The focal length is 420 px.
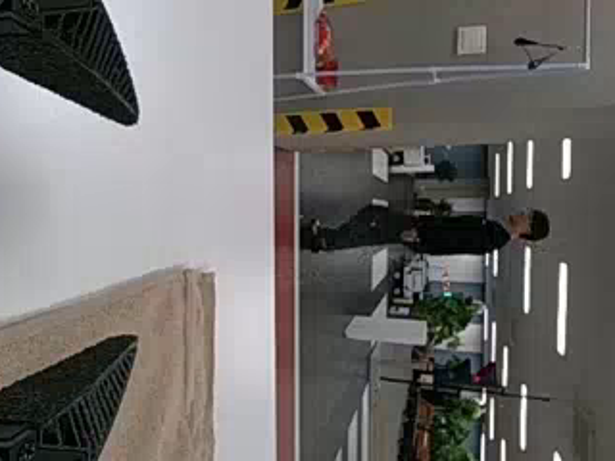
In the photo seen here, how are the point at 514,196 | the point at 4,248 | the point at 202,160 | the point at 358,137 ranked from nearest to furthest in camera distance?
the point at 4,248 → the point at 202,160 → the point at 358,137 → the point at 514,196

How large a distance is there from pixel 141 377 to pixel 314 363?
11.684 feet

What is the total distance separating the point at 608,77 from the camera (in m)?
1.746

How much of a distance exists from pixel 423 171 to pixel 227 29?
827.9cm

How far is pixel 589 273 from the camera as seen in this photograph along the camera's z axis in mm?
4831

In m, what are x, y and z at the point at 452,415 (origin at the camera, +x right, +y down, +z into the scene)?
(3.121, 3.998, 8.952)

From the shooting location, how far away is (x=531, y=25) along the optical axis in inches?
72.15

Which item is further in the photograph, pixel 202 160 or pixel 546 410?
pixel 546 410

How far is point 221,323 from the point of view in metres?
0.465

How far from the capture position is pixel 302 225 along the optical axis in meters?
3.335

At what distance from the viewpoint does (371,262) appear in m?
6.604

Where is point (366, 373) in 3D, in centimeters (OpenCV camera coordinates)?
(86.6, 212.2, 617.0)

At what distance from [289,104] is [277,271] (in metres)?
1.150

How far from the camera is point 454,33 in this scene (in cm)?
193.7

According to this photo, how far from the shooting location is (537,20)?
71.84 inches

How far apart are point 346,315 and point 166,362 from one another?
15.503 feet

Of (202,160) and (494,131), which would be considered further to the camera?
(494,131)

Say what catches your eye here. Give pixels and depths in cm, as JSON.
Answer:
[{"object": "towel", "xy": [170, 354], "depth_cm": 36.2}]
